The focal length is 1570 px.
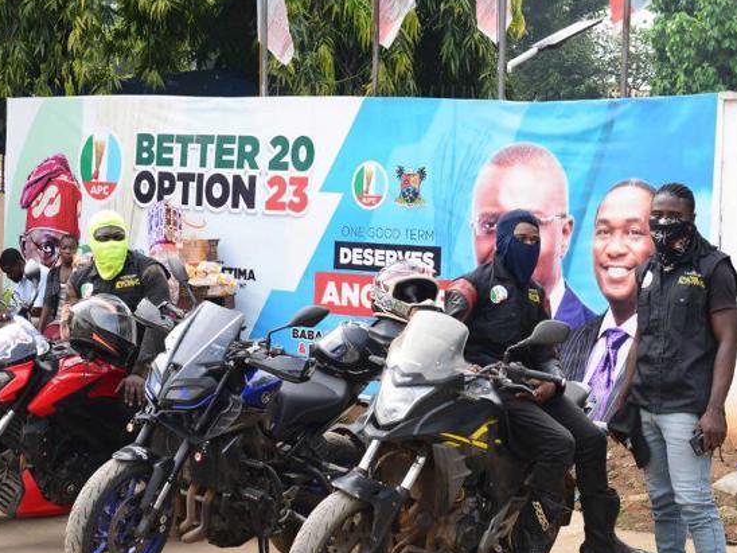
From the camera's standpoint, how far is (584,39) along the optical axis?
4965 centimetres

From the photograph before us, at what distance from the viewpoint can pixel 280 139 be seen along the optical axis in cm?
1197

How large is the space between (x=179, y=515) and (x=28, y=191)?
288 inches

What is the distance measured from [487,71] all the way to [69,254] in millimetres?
7112

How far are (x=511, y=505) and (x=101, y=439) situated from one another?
2263 millimetres

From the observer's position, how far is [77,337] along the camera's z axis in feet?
24.9

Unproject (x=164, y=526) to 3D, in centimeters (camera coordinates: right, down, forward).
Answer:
(-88, 108, 681)

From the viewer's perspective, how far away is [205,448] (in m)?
6.72

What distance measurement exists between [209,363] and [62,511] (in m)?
2.30

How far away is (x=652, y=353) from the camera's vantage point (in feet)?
21.1

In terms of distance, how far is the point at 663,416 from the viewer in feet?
21.1

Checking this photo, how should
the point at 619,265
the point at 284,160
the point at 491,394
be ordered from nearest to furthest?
the point at 491,394, the point at 619,265, the point at 284,160

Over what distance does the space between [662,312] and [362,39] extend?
33.3ft

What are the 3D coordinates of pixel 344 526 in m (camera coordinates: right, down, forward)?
(-0.09, 0.96, 6.11)

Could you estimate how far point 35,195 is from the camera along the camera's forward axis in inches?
540

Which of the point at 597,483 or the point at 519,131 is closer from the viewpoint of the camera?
the point at 597,483

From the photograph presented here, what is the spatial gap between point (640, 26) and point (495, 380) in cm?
3995

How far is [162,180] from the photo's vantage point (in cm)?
1284

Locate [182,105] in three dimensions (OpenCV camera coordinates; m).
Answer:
(-1.52, -1.39, 12.74)

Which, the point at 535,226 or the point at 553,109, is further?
the point at 553,109

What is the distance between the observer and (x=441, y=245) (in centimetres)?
1090

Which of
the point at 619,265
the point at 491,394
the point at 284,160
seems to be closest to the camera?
the point at 491,394

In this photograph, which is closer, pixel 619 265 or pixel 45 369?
pixel 45 369
